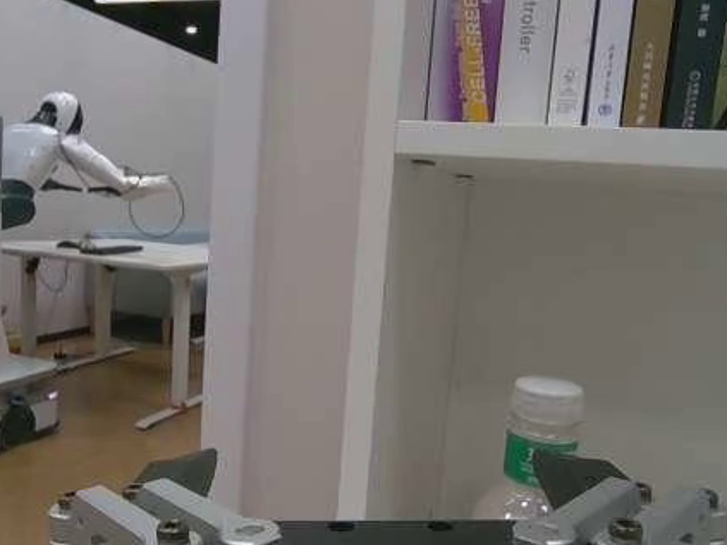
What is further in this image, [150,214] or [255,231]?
[150,214]

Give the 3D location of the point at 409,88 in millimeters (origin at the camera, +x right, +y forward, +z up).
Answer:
(26, 391, 105)

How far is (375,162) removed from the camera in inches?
14.90

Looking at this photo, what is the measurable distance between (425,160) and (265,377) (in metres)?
0.36

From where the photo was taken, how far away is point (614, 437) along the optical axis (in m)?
0.57

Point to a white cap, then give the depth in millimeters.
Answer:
(549, 398), 378 millimeters

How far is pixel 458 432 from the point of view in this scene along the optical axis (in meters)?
0.62

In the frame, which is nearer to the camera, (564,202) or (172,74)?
(564,202)

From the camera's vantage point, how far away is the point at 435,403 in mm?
565

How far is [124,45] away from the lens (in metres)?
4.66

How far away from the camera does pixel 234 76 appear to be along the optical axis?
66.2 cm

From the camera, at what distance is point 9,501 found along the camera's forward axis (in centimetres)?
210.8

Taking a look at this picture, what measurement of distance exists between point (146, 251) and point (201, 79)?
2.63 m

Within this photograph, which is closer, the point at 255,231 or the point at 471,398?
the point at 471,398

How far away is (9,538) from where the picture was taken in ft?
6.16

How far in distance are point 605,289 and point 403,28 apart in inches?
12.05

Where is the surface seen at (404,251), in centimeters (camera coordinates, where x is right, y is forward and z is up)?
(2.5, 41.6, 1.2)

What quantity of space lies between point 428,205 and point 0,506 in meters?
2.15
